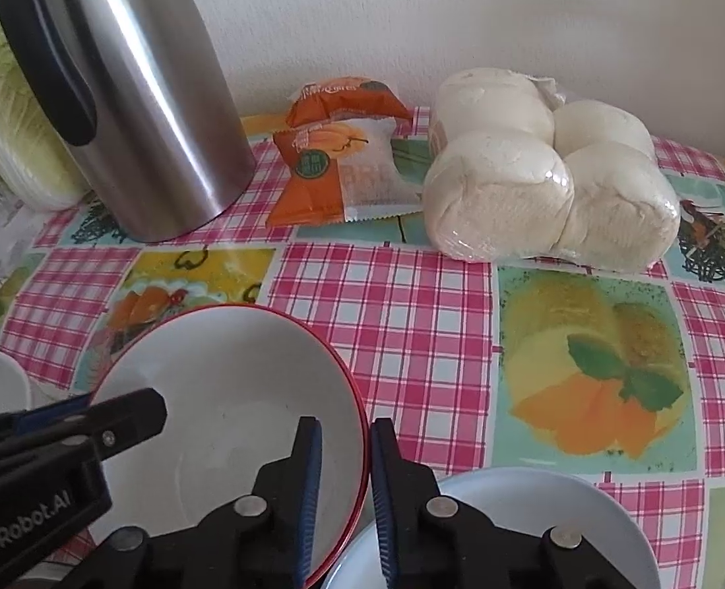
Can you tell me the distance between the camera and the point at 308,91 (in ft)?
0.93

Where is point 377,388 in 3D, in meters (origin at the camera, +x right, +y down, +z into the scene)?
(0.007, 0.045, 0.190)

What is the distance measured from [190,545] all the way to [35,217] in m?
0.46

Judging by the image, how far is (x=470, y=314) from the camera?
0.676 feet

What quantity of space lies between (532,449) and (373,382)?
0.08 meters

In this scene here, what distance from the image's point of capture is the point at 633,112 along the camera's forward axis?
0.32 metres

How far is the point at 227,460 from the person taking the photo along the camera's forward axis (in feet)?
0.50

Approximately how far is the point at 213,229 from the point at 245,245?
38 mm

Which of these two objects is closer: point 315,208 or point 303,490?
point 303,490

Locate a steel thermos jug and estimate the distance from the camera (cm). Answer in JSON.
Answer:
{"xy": [128, 102], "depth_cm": 19.5}

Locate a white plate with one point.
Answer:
(605, 553)

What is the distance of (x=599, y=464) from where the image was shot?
0.501 ft

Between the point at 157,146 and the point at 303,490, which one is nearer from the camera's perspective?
the point at 303,490

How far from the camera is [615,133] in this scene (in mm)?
182

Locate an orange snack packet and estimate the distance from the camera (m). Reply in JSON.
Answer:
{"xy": [340, 161], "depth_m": 0.231}

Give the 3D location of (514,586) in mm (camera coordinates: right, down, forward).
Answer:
(31, 57, 61)

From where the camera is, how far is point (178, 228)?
0.27 meters

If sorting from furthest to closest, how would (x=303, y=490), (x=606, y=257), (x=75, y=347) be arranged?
1. (x=75, y=347)
2. (x=606, y=257)
3. (x=303, y=490)

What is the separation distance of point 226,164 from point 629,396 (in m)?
0.29

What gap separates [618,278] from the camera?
0.21 metres
